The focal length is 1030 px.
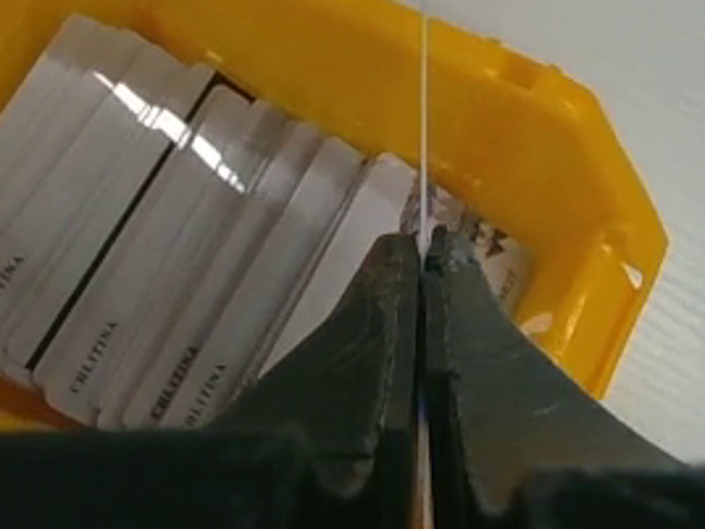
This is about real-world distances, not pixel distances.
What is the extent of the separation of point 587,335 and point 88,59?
5.60 inches

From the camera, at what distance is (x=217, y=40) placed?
250 mm

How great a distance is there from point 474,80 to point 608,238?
0.055 meters

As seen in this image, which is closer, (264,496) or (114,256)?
(264,496)

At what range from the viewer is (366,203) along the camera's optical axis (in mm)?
258

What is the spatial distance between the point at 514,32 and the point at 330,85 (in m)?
0.082

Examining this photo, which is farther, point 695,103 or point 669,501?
point 695,103

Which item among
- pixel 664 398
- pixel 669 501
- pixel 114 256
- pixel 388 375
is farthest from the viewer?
pixel 664 398

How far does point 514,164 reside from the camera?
0.787 feet

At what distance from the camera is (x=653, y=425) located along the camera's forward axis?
0.279 metres

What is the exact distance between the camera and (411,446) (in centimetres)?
8.3

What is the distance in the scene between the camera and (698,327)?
0.286m

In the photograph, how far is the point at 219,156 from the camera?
259mm

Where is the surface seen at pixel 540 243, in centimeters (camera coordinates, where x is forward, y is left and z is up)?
(26.6, -4.9, 0.6)

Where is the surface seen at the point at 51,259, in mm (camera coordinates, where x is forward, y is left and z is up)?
(250, 71, 2)

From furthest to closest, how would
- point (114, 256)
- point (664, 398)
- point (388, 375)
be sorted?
point (664, 398)
point (114, 256)
point (388, 375)

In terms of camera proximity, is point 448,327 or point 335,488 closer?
point 335,488

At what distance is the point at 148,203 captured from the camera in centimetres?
25.5

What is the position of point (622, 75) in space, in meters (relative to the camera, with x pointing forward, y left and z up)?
(0.301, -0.081, 0.057)

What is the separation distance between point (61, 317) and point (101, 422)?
0.087ft

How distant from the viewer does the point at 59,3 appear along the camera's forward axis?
0.852ft

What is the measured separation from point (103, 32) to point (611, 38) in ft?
0.487

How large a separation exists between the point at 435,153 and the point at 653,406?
9.3 centimetres
